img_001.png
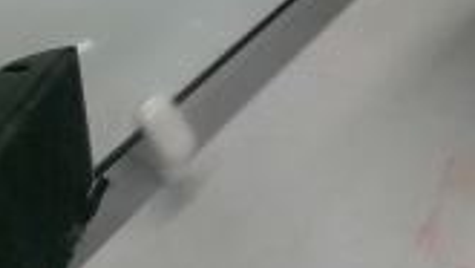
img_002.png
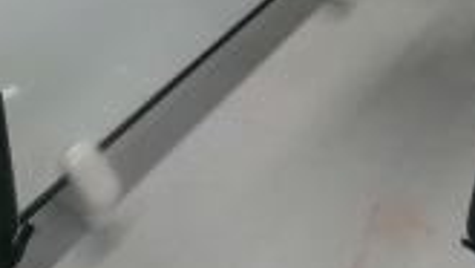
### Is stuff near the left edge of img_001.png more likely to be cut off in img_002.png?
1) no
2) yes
2

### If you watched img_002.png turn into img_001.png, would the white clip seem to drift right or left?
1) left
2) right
2

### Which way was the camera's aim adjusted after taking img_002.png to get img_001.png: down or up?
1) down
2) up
1

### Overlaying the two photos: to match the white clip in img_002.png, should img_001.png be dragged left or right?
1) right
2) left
2

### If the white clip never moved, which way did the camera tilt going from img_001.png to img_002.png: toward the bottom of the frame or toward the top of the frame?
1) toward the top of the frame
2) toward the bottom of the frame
1

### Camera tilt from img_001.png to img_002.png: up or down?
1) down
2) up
2

